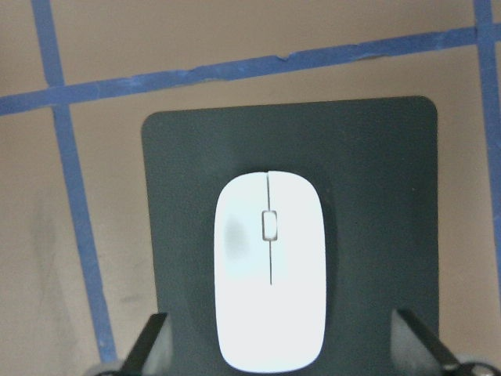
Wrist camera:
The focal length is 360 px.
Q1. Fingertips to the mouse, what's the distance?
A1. 60 mm

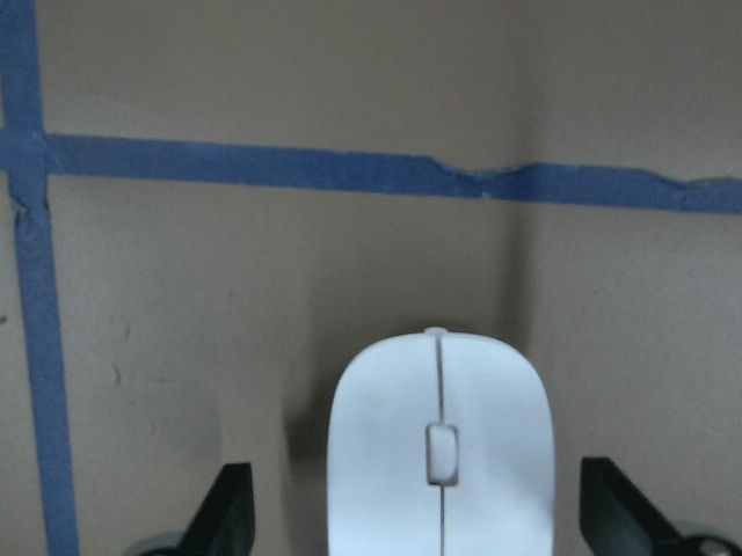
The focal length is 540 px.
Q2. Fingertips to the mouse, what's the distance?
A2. 37 mm

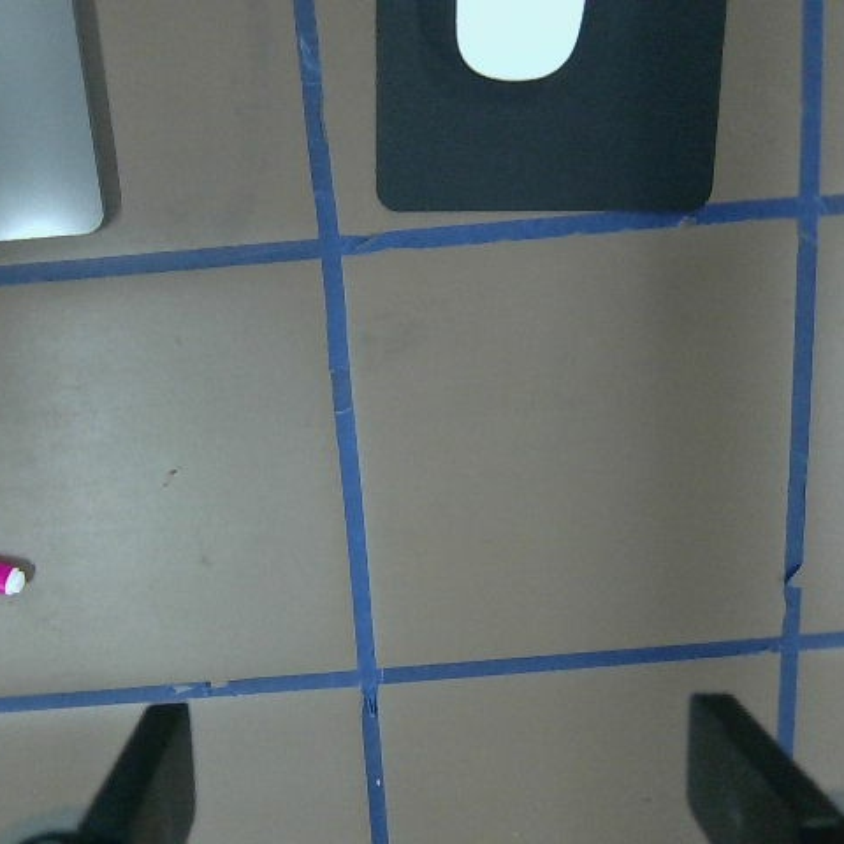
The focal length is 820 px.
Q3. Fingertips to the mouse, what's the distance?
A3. 321 mm

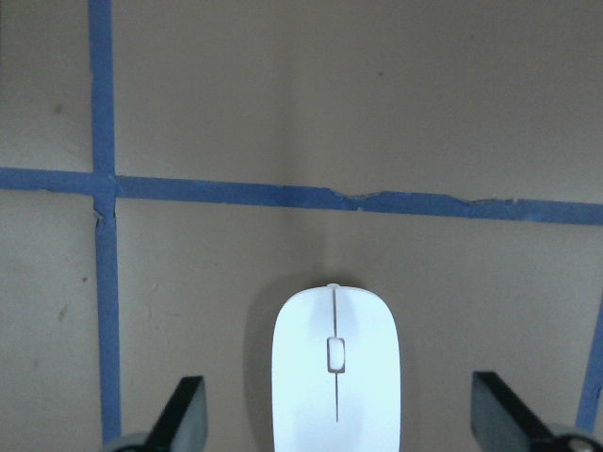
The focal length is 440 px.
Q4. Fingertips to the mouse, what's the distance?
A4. 28 mm

